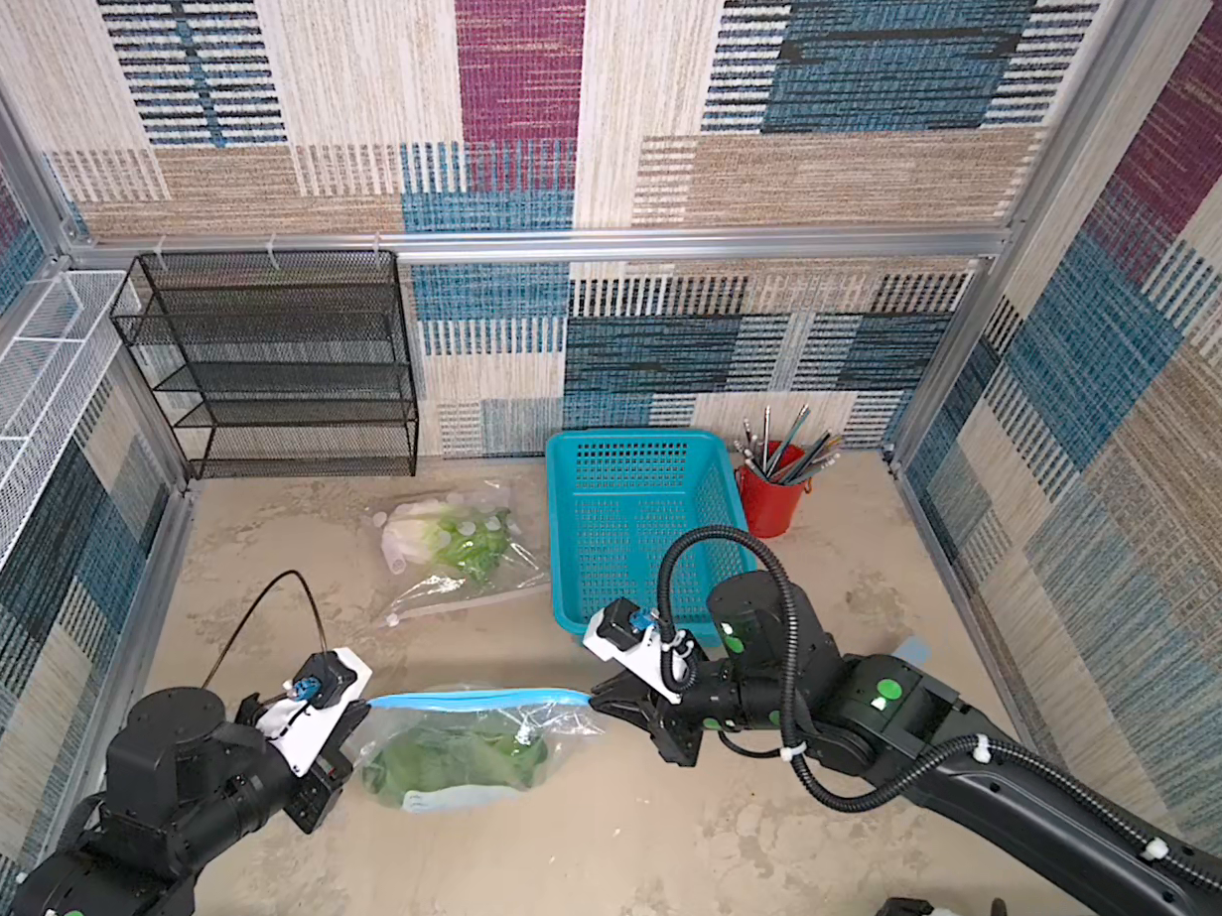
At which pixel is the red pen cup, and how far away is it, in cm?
(773, 501), 109.4 cm
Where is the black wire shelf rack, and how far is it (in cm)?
(312, 345), 110.0 cm
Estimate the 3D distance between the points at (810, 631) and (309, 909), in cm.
61.4
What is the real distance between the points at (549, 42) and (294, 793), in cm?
76.8
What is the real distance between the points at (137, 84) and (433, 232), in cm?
35.1
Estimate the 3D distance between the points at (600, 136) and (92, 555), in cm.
84.2
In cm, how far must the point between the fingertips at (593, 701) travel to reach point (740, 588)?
20.2
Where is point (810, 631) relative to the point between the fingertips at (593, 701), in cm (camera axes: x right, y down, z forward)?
13.8, -8.6, -16.4
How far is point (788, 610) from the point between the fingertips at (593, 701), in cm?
23.7
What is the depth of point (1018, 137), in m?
0.881
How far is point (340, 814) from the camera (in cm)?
88.2
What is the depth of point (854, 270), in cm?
101.8
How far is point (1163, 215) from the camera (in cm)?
75.4
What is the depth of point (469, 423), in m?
1.215
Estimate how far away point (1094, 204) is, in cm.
84.5
